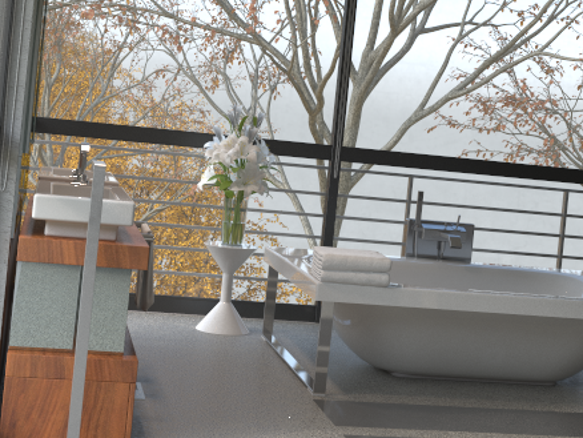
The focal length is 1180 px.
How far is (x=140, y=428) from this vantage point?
4.48 meters

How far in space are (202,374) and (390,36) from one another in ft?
48.7

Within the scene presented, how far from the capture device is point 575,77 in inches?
365

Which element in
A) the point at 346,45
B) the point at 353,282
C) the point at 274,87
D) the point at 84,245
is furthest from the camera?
the point at 274,87

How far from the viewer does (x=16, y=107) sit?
4072 mm

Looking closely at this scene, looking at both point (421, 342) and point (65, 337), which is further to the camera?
point (421, 342)

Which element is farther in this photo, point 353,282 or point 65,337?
point 353,282

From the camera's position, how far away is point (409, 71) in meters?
8.82

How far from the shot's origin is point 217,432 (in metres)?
4.53

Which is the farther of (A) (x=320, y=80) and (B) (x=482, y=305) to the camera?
(A) (x=320, y=80)

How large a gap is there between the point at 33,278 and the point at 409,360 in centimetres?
221

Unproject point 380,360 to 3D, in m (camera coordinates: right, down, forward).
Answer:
(0.43, 0.68, 5.80)

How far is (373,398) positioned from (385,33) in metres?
4.14

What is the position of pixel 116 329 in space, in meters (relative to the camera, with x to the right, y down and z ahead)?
(-0.62, 0.39, 4.23)

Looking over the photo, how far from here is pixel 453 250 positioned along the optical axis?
6.80m

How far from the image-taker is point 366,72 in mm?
20053

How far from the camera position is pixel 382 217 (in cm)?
873

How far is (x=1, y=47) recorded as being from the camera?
3668mm

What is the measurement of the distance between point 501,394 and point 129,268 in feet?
7.54

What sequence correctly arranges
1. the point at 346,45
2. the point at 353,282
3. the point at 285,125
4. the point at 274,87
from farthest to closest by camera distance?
the point at 274,87 → the point at 285,125 → the point at 346,45 → the point at 353,282

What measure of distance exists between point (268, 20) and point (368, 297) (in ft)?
12.9

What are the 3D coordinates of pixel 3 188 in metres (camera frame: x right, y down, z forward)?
(-0.99, -0.11, 4.09)

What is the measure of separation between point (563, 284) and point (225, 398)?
2.39 metres
